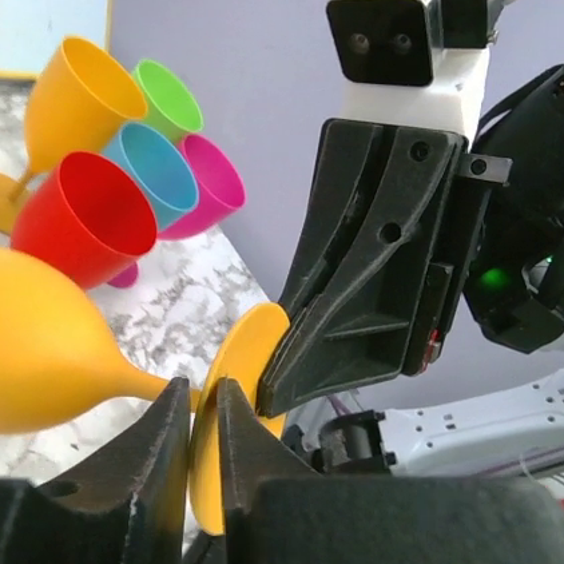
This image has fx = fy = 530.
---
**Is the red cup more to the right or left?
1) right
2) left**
2)

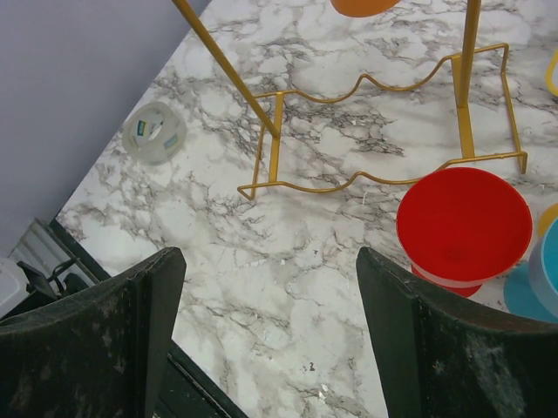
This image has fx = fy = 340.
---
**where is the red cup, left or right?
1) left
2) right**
2)

